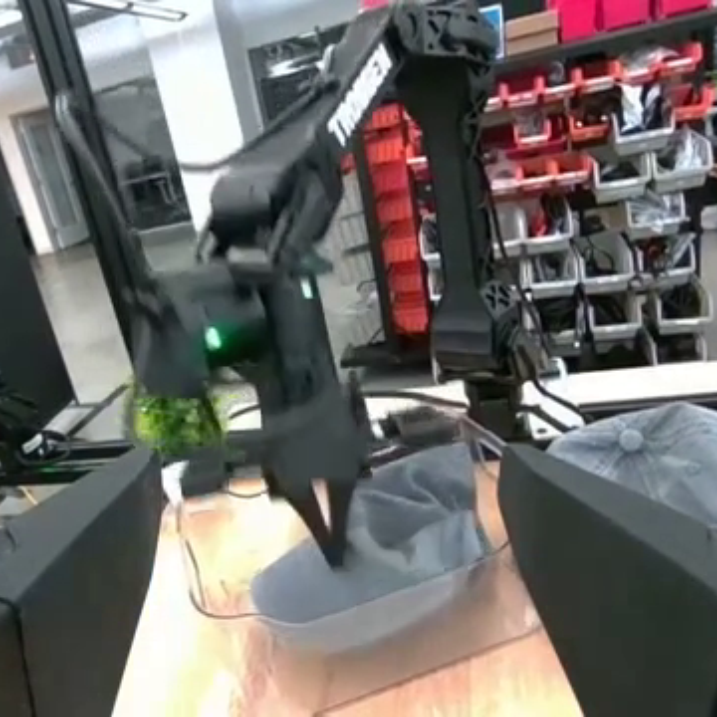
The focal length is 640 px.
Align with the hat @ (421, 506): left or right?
right
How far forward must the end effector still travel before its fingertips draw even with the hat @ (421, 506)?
12.2 inches
